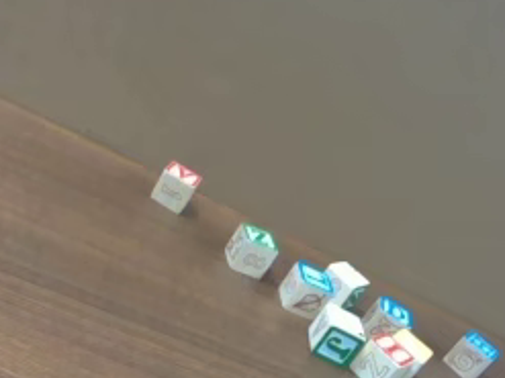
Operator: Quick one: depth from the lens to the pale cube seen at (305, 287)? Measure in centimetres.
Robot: 52.0
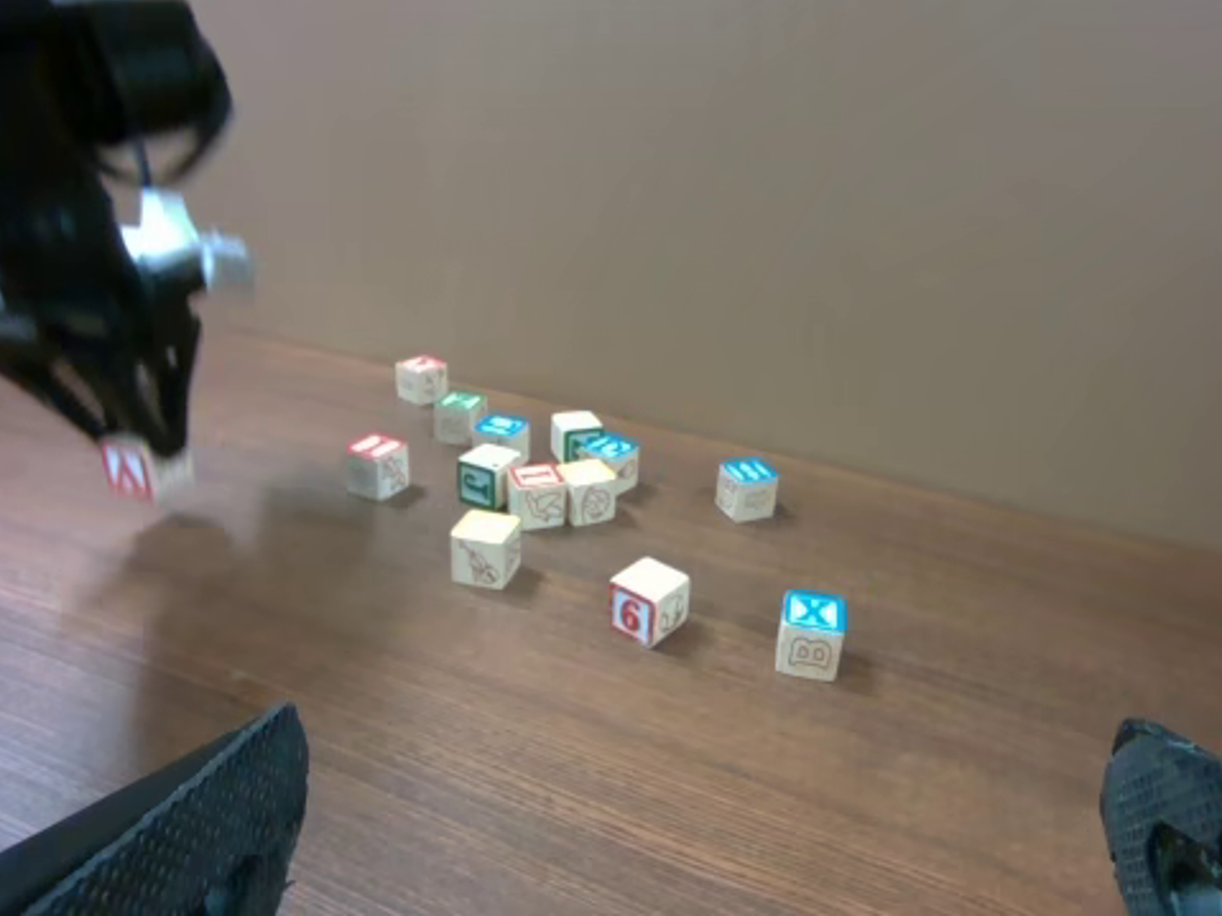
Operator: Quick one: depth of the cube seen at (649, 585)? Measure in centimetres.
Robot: 41.3
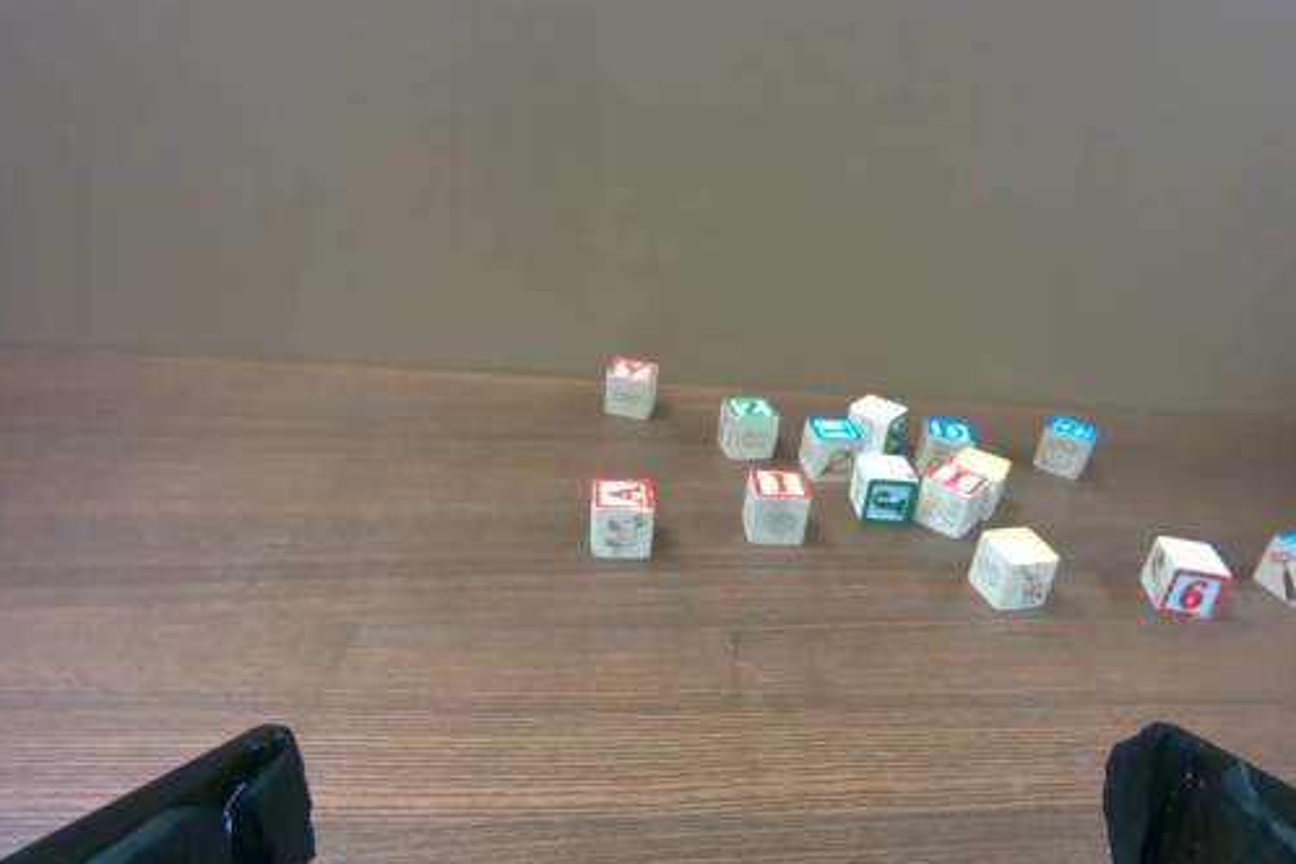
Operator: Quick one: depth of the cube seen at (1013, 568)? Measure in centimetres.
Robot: 42.0
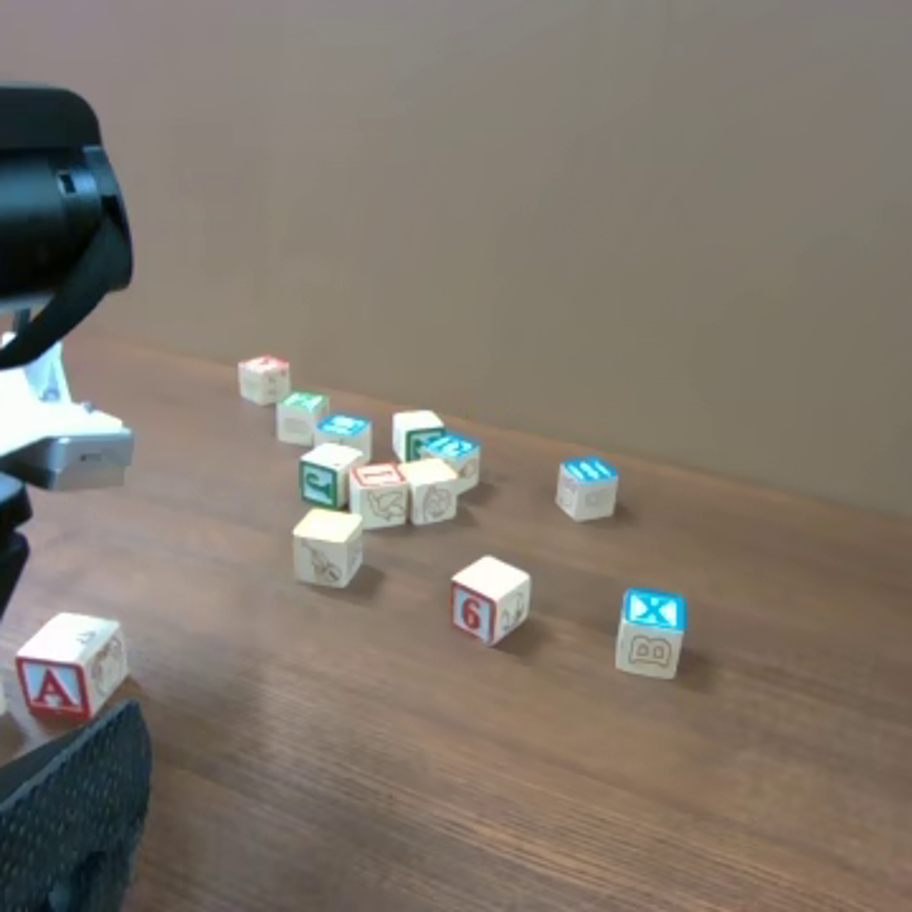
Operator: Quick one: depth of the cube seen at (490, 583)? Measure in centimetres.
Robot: 41.3
